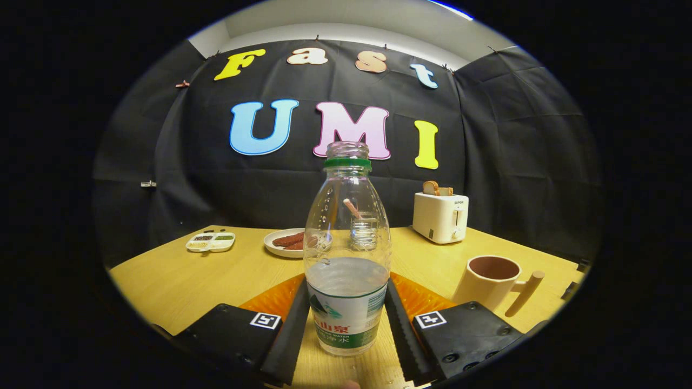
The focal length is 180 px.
How far apart, point to point, are the orange ribbed coaster located at (426, 297) and pixel (273, 99) in centimetres?
=> 88.6
What's the range from the camera to the small divided white tray located at (211, 241) in centimetres?
=> 38.3
How much farther than pixel (438, 282) is pixel (421, 203) from the camera in centimetres?
=> 31.7
Is the orange ribbed coaster located at (426, 297) out past 5 cm from the camera? Reply YES or NO.
=> YES
Please report the distance between the lens and pixel (347, 199). I need it in centimetres.
=> 10.3
How much further from the camera does pixel (482, 156) appear to be than pixel (329, 273) in centimetres?
=> 77.5
Distance between the small divided white tray located at (211, 241) and pixel (482, 156) please
I need it in centimetres.
=> 142.1
Give me the range from the camera to pixel (379, 181). I need it in centimetres.
=> 77.0
